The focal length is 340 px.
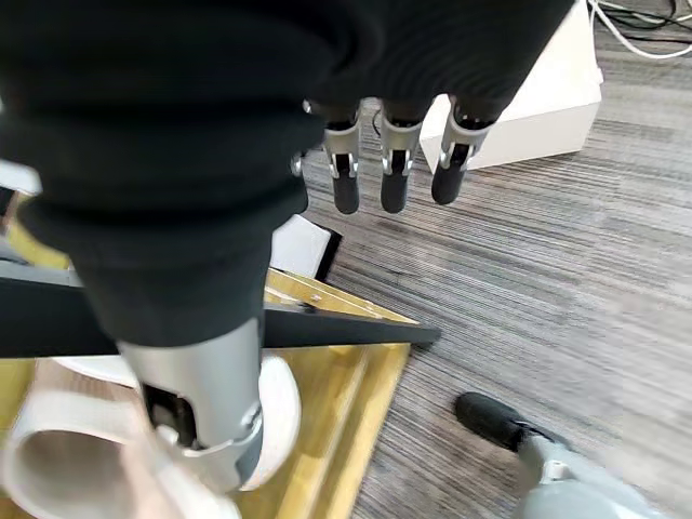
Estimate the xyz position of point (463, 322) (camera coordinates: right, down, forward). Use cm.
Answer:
(23.1, 8.0, 59.0)

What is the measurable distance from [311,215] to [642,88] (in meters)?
0.614

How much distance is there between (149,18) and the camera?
0.108 ft

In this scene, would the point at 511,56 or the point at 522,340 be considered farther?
the point at 522,340

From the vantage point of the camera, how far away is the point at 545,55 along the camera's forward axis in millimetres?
492

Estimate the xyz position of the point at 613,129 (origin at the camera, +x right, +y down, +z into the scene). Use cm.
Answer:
(46.1, -24.1, 54.7)

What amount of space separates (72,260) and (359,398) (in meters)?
0.529

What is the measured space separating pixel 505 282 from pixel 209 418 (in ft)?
1.943

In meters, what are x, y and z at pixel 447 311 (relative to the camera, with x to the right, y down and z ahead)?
(0.208, 0.063, 0.605)

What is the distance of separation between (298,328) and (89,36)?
151 millimetres

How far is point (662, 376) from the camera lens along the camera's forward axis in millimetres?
471

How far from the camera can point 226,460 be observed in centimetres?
9.0

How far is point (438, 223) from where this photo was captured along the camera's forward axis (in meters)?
0.640

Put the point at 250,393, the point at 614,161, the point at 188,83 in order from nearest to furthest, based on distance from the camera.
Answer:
the point at 188,83 → the point at 250,393 → the point at 614,161

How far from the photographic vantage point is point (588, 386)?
0.504 m

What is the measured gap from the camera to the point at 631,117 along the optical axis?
538 mm

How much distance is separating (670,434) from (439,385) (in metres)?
0.310

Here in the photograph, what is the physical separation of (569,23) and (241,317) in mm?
669

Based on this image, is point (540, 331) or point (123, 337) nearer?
point (123, 337)

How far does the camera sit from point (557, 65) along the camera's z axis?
0.483 meters

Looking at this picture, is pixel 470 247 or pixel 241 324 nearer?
pixel 241 324

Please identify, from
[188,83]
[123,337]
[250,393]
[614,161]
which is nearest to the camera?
[188,83]

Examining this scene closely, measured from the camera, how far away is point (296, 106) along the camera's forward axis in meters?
0.053
